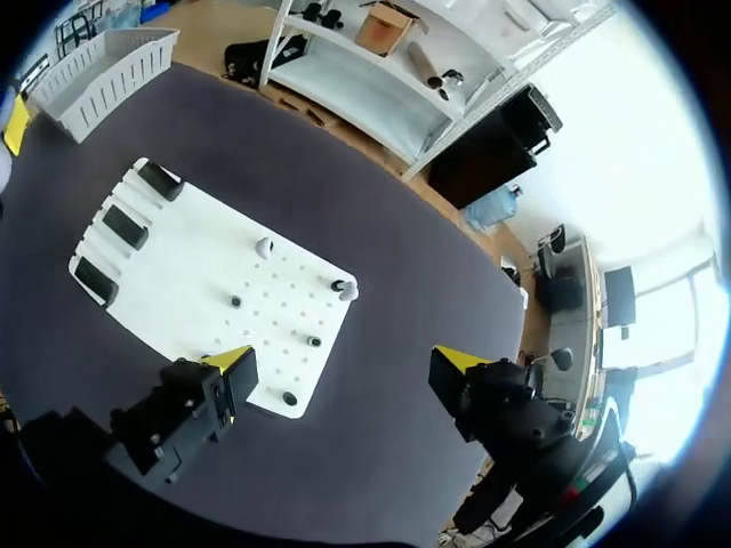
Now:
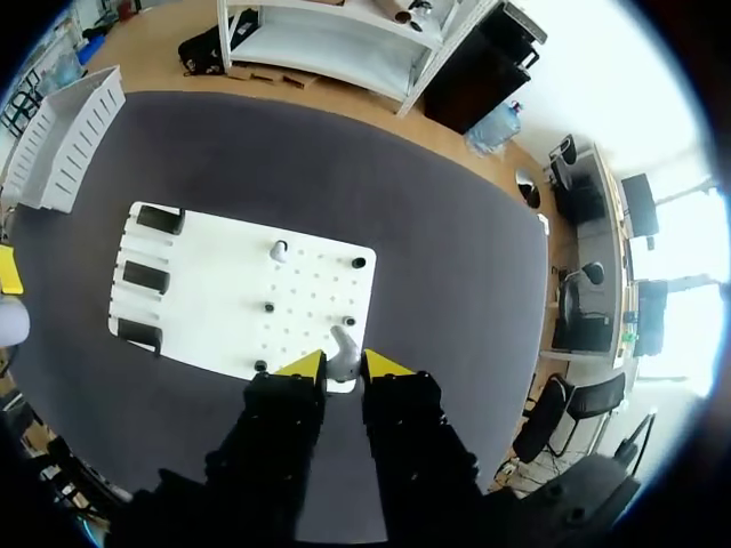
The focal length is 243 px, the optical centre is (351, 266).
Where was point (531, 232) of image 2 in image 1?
[511, 303]
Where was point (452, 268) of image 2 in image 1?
[429, 318]
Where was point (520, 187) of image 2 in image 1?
[503, 269]
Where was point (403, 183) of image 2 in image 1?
[398, 225]
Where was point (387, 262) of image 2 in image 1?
[367, 294]
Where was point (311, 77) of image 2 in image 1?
[333, 118]
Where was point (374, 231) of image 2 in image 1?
[361, 261]
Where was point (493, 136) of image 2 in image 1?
[488, 216]
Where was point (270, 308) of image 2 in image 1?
[236, 304]
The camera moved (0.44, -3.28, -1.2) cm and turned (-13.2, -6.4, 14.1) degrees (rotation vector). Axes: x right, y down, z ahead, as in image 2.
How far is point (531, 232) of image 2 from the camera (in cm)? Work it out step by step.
In image 1: (511, 303)
Lens distortion: too large to triangulate
Depth ≈ 36.9 cm
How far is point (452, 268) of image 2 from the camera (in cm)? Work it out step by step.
In image 1: (429, 318)
Lens distortion: too large to triangulate
Depth ≈ 29.7 cm
